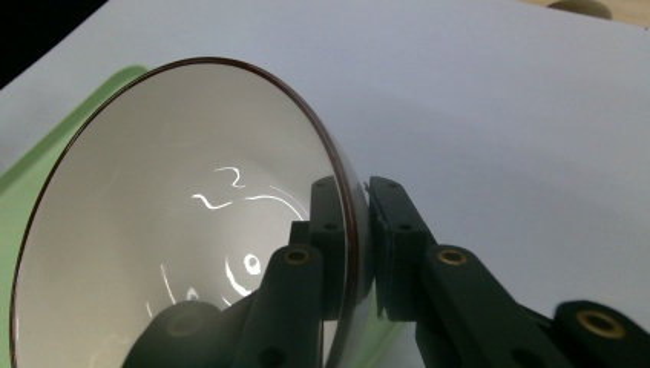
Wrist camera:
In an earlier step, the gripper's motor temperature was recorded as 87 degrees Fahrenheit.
The spot at column 399, row 80 farther than the porcelain located at column 356, row 253 by?
Answer: Approx. 0.180 m.
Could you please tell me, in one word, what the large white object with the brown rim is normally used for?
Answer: Eating
distance the spot at column 322, row 115 and the porcelain located at column 356, row 253
Answer: Approx. 0.199 m.
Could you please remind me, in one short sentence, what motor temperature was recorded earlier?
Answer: The recorded motor temperature was 87 degrees Fahrenheit.
What's the camera depth reading for the spot at column 534, row 236?
Answer: Approx. 0.180 m.
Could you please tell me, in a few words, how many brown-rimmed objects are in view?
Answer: Just one
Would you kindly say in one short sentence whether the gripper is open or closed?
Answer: The gripper is closed on the rim of a white bowl.
